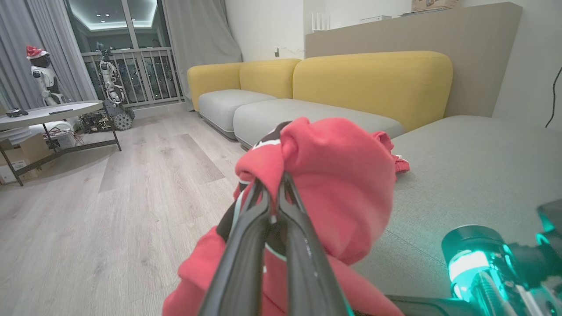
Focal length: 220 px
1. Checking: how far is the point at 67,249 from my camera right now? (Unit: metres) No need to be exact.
0.88 metres
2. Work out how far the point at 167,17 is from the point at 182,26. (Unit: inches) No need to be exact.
9 inches
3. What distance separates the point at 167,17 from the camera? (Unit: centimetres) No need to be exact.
305 centimetres
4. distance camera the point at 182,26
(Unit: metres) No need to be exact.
3.15 metres
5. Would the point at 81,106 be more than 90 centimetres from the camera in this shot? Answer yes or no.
Yes
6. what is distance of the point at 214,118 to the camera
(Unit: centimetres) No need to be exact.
225 centimetres
